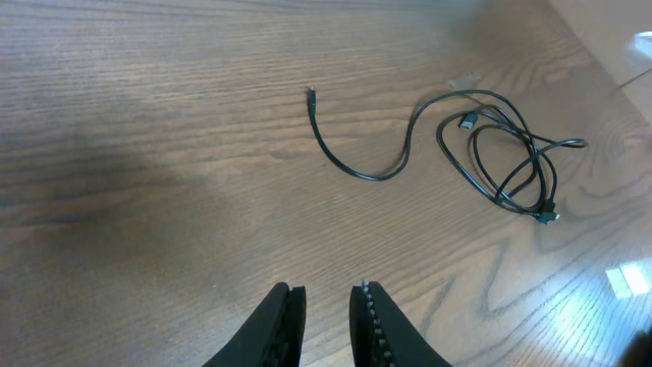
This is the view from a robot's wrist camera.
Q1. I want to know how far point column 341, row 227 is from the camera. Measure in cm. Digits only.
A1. 31.9

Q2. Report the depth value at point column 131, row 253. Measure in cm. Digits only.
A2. 24.2

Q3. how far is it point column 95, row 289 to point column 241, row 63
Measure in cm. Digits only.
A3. 24.9

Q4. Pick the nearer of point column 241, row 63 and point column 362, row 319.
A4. point column 362, row 319

